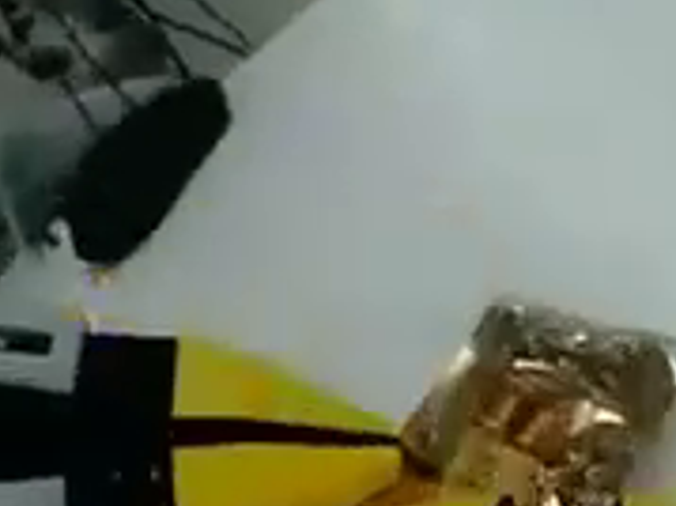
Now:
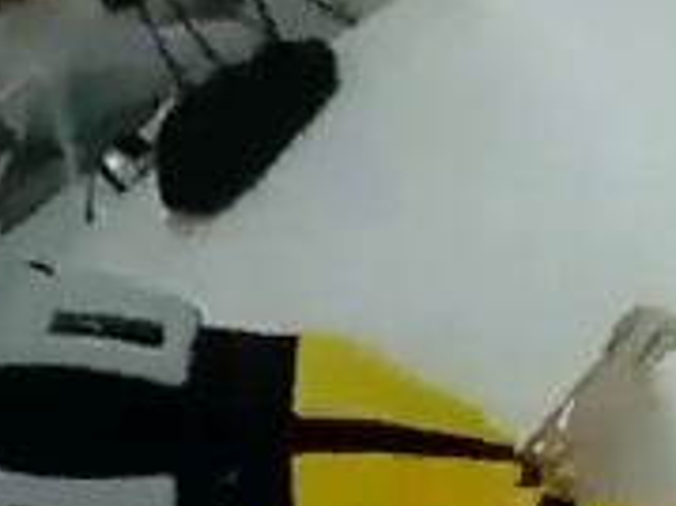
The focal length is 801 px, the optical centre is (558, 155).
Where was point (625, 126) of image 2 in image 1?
[497, 114]
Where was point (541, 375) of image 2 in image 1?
[428, 368]
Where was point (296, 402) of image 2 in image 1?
[176, 402]
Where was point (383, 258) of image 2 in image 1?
[279, 276]
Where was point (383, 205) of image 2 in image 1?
[277, 226]
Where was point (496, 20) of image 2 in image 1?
[377, 32]
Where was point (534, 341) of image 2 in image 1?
[419, 336]
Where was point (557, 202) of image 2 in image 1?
[435, 197]
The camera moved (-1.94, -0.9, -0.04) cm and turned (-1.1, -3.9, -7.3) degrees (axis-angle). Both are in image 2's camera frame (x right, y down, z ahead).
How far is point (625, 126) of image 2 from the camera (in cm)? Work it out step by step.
In image 1: (497, 114)
Lens distortion: small
Corrected for the turn = (497, 114) rotated by (1.1, 3.9, 7.3) degrees = (558, 95)
Shift in x = 558 - 625 = -67 px
Pixels from centre = 558 - 558 = 0 px
Depth = (focal length * move right - pixels from centre * move ahead) / shift = (801 * (-1.94) - 0 * (-0.04)) / (-67) = (-1553.94 - 0) / (-67) = -1553.94 / (-67) = 23.2 cm
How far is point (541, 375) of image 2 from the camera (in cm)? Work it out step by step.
In image 1: (428, 368)
Lens distortion: too large to triangulate
Depth: about 18.0 cm
